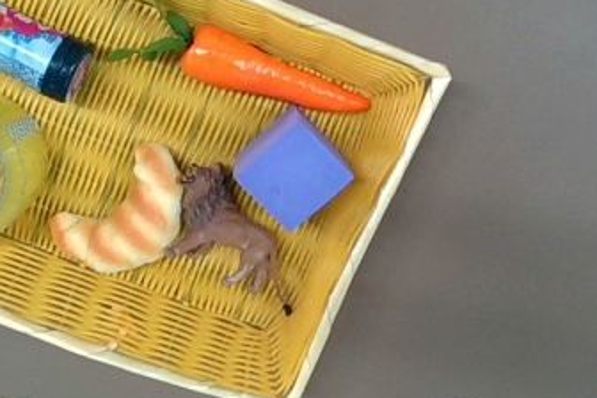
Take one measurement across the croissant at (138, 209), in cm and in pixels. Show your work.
True size ~ 10.5 cm
Endpoints: (77, 261), (178, 176)
Apparent size = sqrt((178 - 77)**2 + (261 - 176)**2) = 132 px
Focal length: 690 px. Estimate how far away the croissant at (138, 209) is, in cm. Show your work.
Distance = focal length * true size / apparent size = 690 * 10.5 / 132 = 54.9 cm
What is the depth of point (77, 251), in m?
0.539
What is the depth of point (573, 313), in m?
0.581
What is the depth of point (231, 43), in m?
0.496
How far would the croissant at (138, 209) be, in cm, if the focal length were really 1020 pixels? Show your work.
Distance = focal length * true size / apparent size = 1020 * 10.5 / 132 = 81.1 cm
